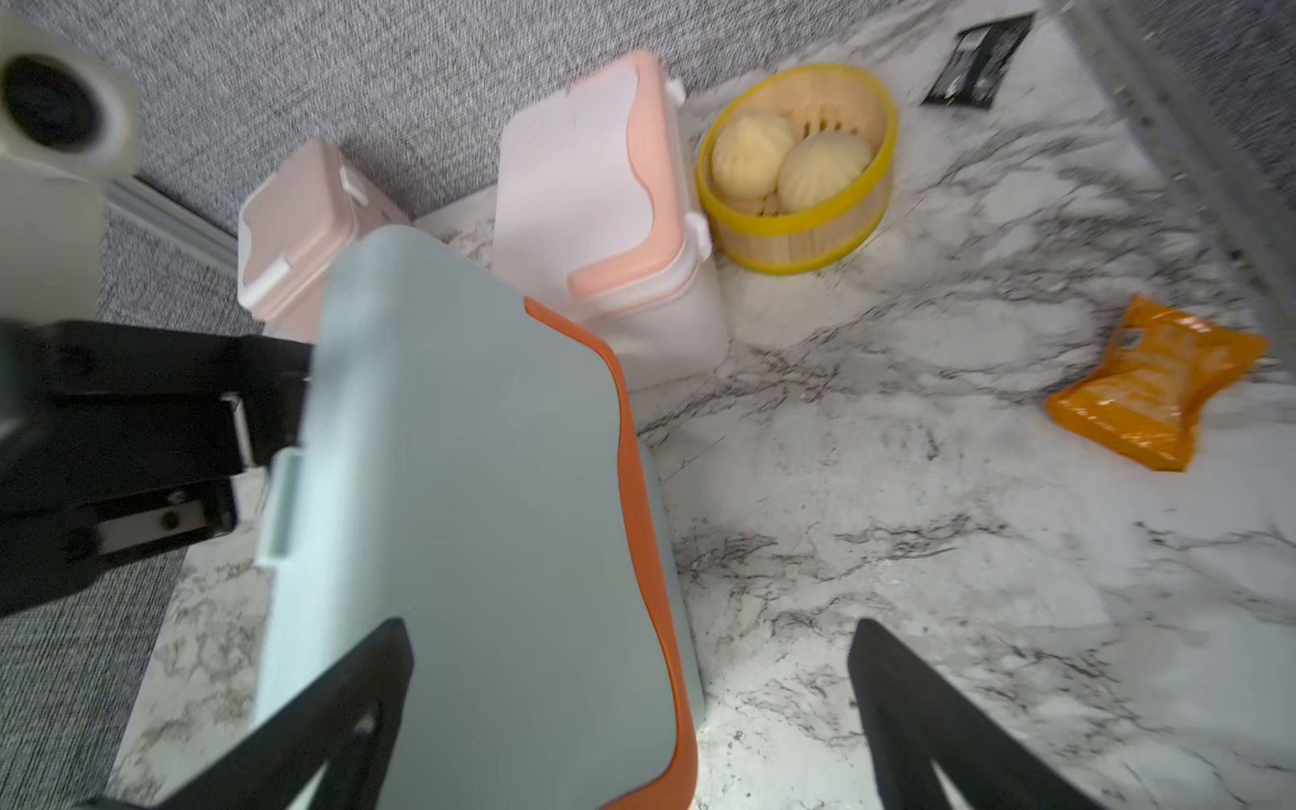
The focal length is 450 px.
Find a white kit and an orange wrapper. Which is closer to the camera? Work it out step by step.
White kit: at (597, 210), depth ~ 32.6 cm
Orange wrapper: at (1149, 393), depth ~ 27.3 cm
Compare the depths: 27.3 < 32.6
Closer to the camera: orange wrapper
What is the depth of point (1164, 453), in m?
0.264
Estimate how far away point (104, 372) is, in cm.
12.4
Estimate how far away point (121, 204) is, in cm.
66.8
